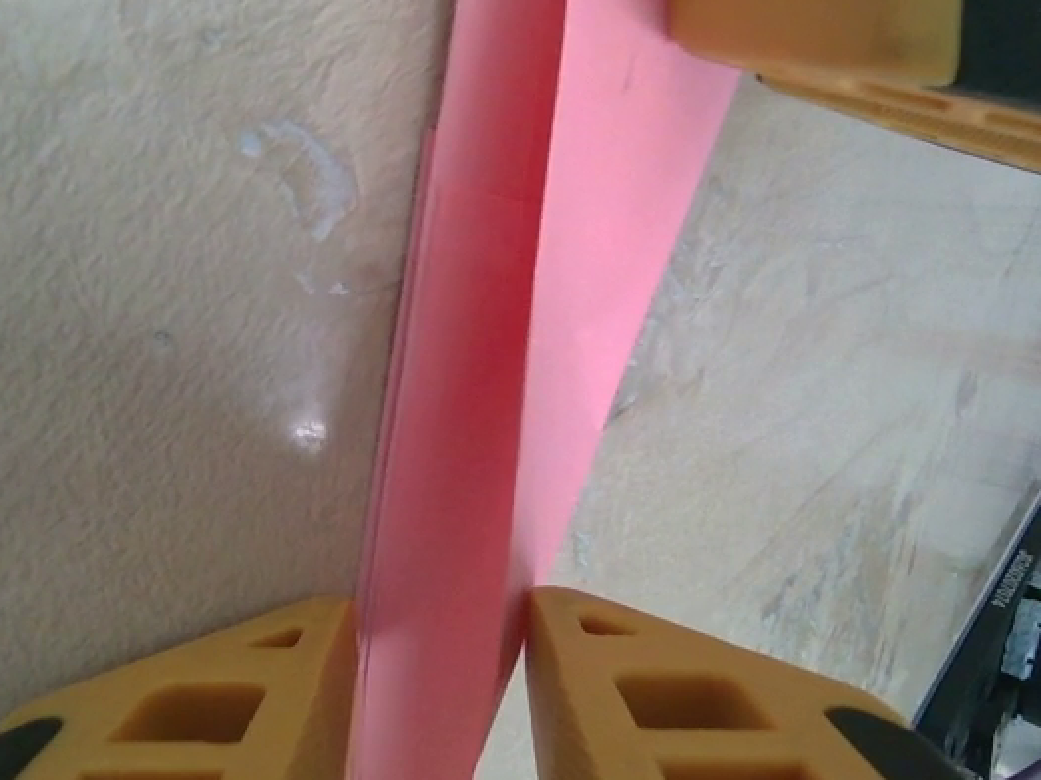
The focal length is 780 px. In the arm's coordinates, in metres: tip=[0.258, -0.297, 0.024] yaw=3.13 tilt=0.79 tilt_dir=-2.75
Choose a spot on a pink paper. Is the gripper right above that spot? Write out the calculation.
Pink paper: at (570, 142)
Spot straight below the gripper: (403, 606)
Gap right in the picture ~ 0.026 m
Gap up in the picture ~ 0.057 m
Picture right, in the arm's axes = (cos(yaw), sin(yaw)) = (cos(3.13), sin(3.13)) = (-1.000, 0.012)
Picture up, in the arm's axes = (-sin(yaw), cos(yaw)) = (-0.012, -1.000)
Move = gap right * picture right + gap up * picture up = 0.026 * (-1.000, 0.012) + 0.057 * (-0.012, -1.000) = (-0.027, -0.057) m
Goal = tip + move = (0.258, -0.297) + (-0.027, -0.057) = (0.231, -0.354) m
Length of the move = sqrt((-0.027)**2 + (-0.057)**2) = 0.063 m
Lined up (within 0.02 m)? 0.063 >= 0.02, so no
